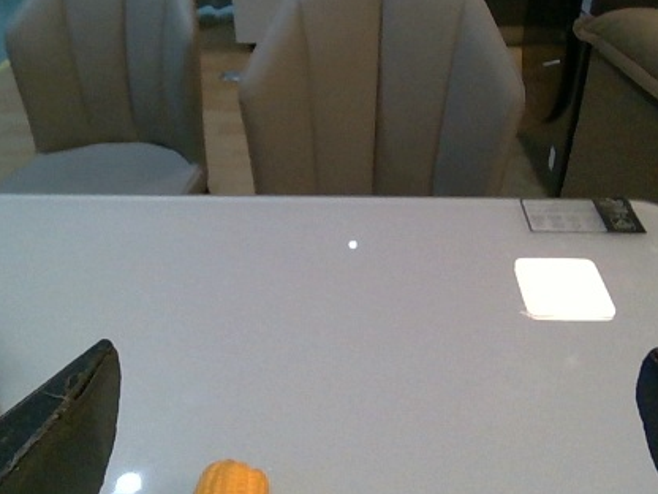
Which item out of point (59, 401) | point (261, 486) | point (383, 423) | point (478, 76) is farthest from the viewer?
point (478, 76)

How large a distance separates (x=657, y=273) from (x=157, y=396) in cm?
54.4

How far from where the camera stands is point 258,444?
506mm

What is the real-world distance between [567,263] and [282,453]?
400 millimetres

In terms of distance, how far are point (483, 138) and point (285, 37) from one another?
347 millimetres

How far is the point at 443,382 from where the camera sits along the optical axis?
56.8cm

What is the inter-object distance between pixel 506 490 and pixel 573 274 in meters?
0.302

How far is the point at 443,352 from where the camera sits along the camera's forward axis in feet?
1.967

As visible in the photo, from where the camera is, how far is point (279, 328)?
62.8cm

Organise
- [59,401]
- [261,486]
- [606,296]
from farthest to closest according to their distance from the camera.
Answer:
[606,296] > [261,486] > [59,401]

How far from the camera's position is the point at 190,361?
590mm

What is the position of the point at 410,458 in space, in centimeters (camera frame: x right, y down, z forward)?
(6.4, 16.5, 49.8)

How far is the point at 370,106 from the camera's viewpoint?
1039mm

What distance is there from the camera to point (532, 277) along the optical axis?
27.26 inches

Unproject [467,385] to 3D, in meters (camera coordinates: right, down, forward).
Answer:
(0.123, 0.123, 0.565)

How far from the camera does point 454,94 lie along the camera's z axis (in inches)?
39.55

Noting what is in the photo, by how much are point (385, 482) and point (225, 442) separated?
5.11 inches

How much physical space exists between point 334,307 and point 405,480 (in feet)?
0.706

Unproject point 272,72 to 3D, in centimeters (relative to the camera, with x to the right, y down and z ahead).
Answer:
(-8.7, -27.1, 96.9)

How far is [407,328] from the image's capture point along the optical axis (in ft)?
2.058

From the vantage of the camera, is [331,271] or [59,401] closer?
[59,401]

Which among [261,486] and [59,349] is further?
[59,349]
